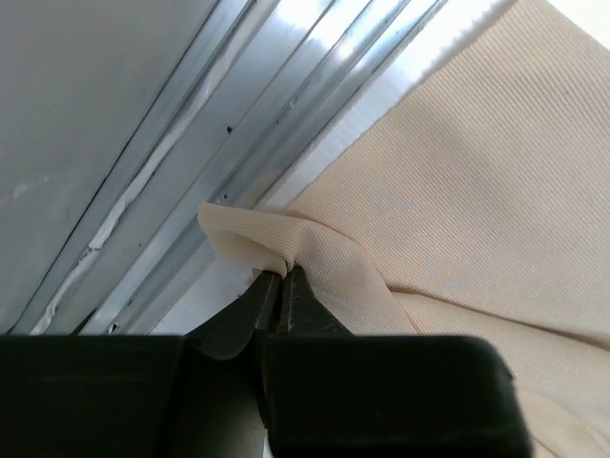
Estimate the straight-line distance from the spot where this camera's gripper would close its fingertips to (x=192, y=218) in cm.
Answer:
5.4

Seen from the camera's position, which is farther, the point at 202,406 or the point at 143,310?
the point at 143,310

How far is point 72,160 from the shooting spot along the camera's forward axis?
173 millimetres

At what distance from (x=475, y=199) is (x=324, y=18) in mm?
80

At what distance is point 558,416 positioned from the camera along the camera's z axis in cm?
17.3

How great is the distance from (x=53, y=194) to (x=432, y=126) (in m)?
0.180

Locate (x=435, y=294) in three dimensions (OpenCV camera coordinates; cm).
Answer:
(5.6, 2.5, 15.2)

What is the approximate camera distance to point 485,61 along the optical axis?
0.113 m

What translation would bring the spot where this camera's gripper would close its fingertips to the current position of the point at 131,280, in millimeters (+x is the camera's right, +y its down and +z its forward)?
(-79, 7, 40)

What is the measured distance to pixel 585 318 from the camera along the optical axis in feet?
0.481

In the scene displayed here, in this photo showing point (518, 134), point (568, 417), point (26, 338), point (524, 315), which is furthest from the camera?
point (568, 417)

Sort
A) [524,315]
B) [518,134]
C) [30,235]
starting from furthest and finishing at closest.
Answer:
[30,235]
[524,315]
[518,134]

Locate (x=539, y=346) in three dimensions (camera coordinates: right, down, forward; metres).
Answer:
(0.101, 0.048, 0.154)

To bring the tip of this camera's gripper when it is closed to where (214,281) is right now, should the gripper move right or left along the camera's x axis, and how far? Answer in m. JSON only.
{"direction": "left", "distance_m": 0.030}

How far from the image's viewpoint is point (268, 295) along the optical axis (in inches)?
4.31

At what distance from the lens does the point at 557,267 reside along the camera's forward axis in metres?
0.139

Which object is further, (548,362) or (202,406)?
(548,362)

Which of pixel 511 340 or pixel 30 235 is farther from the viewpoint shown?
pixel 30 235

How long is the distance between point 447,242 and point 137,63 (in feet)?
0.447

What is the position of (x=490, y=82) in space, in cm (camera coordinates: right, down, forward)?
(6.0, -4.7, 11.5)

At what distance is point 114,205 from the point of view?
0.644 feet

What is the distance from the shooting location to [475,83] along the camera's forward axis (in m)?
0.116

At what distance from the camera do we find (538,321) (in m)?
0.152

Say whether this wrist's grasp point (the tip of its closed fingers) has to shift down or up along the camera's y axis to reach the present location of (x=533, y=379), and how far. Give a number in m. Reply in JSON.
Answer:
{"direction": "down", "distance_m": 0.046}

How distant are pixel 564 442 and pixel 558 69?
170mm

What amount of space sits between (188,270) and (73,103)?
8.4 centimetres

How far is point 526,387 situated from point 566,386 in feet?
0.049
